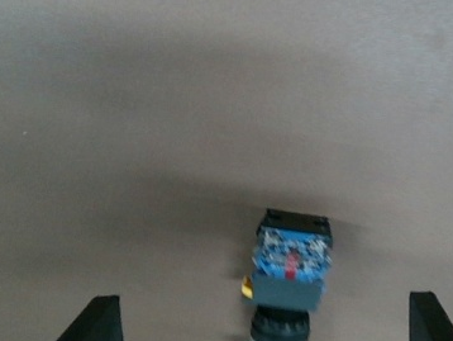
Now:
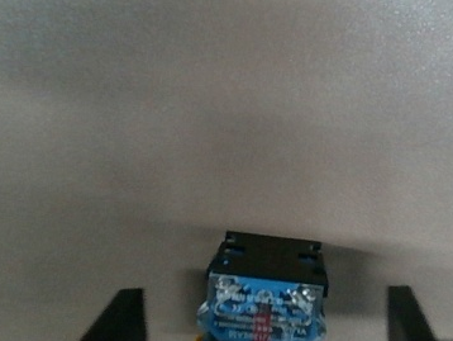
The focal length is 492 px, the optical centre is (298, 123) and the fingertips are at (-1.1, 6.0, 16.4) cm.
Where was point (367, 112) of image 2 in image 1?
[352, 132]
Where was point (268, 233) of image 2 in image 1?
[293, 210]
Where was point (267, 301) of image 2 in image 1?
[295, 246]
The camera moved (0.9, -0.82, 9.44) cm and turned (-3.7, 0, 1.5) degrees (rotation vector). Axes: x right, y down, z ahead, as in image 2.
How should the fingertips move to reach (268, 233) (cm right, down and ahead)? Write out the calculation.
In image 1: (293, 210)
Lens distortion: small
Corrected for the turn = (293, 210) rotated by (3.7, 0, -1.5) degrees = (295, 178)
Disparity in y = 178 − 233 = -55 px
Pixels from centre = 178 − 123 = 55 px
Depth = (focal length × move down − pixels from centre × move ahead) / disparity = (492 × (-0.82) − 55 × 9.44) / (-55) = (-403.44 − 519.2) / (-55) = -922.64 / (-55) = 16.8 cm
Right of the camera = (x − centre x) × depth / focal length = (268 − 298) × 16.8 / 492 = -1.0 cm
Down from the camera = (y − centre y) × depth / focal length = (233 − 123) × 16.8 / 492 = 3.8 cm
From the fingertips = (right, down, depth) − fingertips = (-1.0, 3.8, 16.8) − (-1.1, 6.0, 16.4) = (0.1, -2.2, 0.4) cm
If I closed now, would that point be between the fingertips? no
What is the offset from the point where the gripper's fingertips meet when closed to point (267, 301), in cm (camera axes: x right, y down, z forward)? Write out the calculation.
In image 1: (295, 246)
Lens distortion: small
Corrected for the turn = (295, 246) rotated by (3.7, 0, -1.5) degrees = (298, 213)
Disparity in y = 213 − 301 = -88 px
Pixels from centre = 213 − 123 = 90 px
Depth = (focal length × move down − pixels from centre × move ahead) / disparity = (492 × (-0.82) − 90 × 9.44) / (-88) = (-403.44 − 849.6) / (-88) = -1253.04 / (-88) = 14.2 cm
Right of the camera = (x − centre x) × depth / focal length = (267 − 298) × 14.2 / 492 = -0.9 cm
Down from the camera = (y − centre y) × depth / focal length = (301 − 123) × 14.2 / 492 = 5.1 cm
From the fingertips = (right, down, depth) − fingertips = (-0.9, 5.1, 14.2) − (-1.1, 6.0, 16.4) = (0.2, -0.9, -2.2) cm
If I closed now, would that point be between the fingertips? maybe
